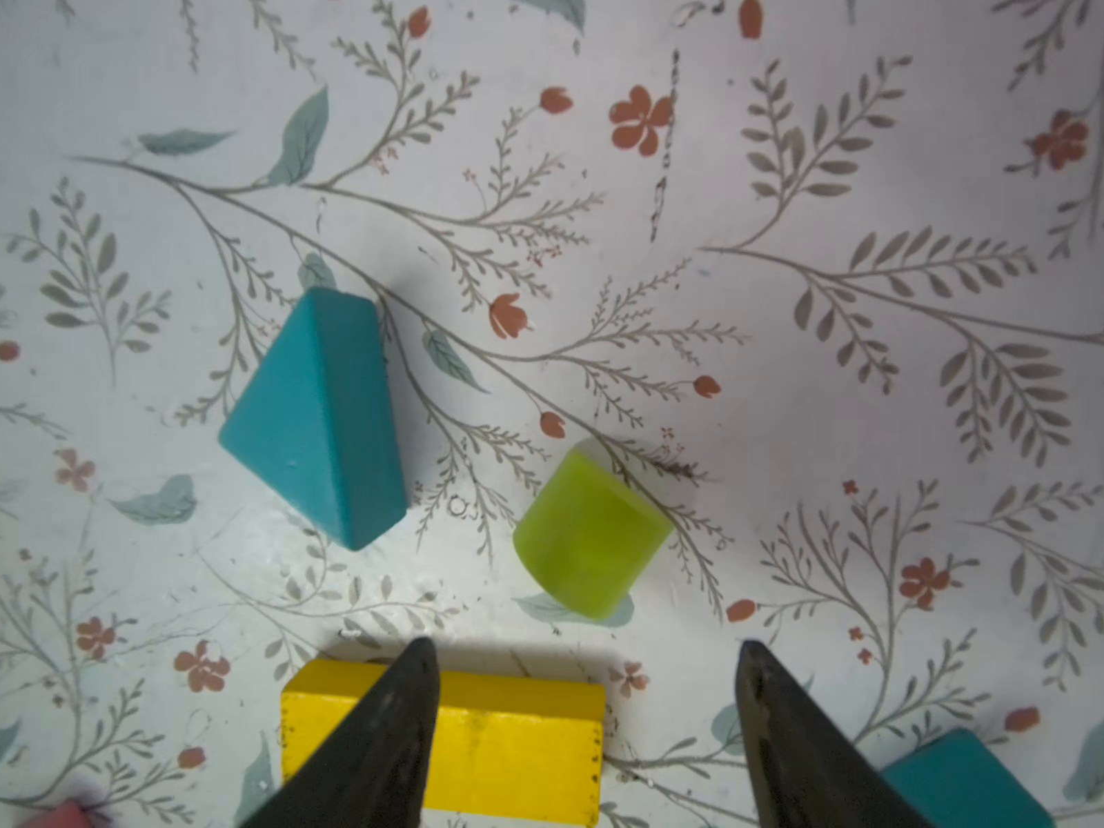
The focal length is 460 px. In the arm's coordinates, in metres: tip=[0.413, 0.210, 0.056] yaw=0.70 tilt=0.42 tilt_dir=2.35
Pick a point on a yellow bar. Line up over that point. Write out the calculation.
Yellow bar: at (517, 743)
Spot straight below the gripper: (593, 611)
Error right in the picture: about -0.020 m
Error up in the picture: about -0.035 m
Picture right, in the arm's axes = (cos(yaw), sin(yaw)) = (cos(0.70), sin(0.70)) = (0.765, 0.644)
Picture up, in the arm's axes = (-sin(yaw), cos(yaw)) = (-0.644, 0.765)
Move = error right * picture right + error up * picture up = -0.020 * (0.765, 0.644) + (-0.035) * (-0.644, 0.765) = (0.007, -0.040) m
Goal = tip + move = (0.413, 0.210) + (0.007, -0.040) = (0.420, 0.170) m
Length of the move = sqrt(0.007^2 + (-0.040)^2) = 0.041 m
Lined up already (within 0.02 m)? 0.041 >= 0.02, so no
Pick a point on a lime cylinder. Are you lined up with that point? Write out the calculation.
Lime cylinder: at (590, 533)
Spot straight below the gripper: (593, 611)
Error right in the picture: about -0.001 m
Error up in the picture: about 0.020 m
Picture right, in the arm's axes = (cos(yaw), sin(yaw)) = (cos(0.70), sin(0.70)) = (0.765, 0.644)
Picture up, in the arm's axes = (-sin(yaw), cos(yaw)) = (-0.644, 0.765)
Move = error right * picture right + error up * picture up = -0.001 * (0.765, 0.644) + 0.020 * (-0.644, 0.765) = (-0.014, 0.015) m
Goal = tip + move = (0.413, 0.210) + (-0.014, 0.015) = (0.399, 0.225) m
Length of the move = sqrt((-0.014)^2 + 0.015^2) = 0.021 m
Lined up (within 0.02 m)? 0.021 >= 0.02, so no
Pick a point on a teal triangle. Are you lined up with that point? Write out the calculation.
Teal triangle: at (310, 426)
Spot straight below the gripper: (593, 611)
Error right in the picture: about -0.066 m
Error up in the picture: about 0.045 m
Picture right, in the arm's axes = (cos(yaw), sin(yaw)) = (cos(0.70), sin(0.70)) = (0.765, 0.644)
Picture up, in the arm's axes = (-sin(yaw), cos(yaw)) = (-0.644, 0.765)
Move = error right * picture right + error up * picture up = -0.066 * (0.765, 0.644) + 0.045 * (-0.644, 0.765) = (-0.079, -0.008) m
Goal = tip + move = (0.413, 0.210) + (-0.079, -0.008) = (0.334, 0.202) m
Length of the move = sqrt((-0.079)^2 + (-0.008)^2) = 0.079 m
Lined up (within 0.02 m)? 0.079 >= 0.02, so no
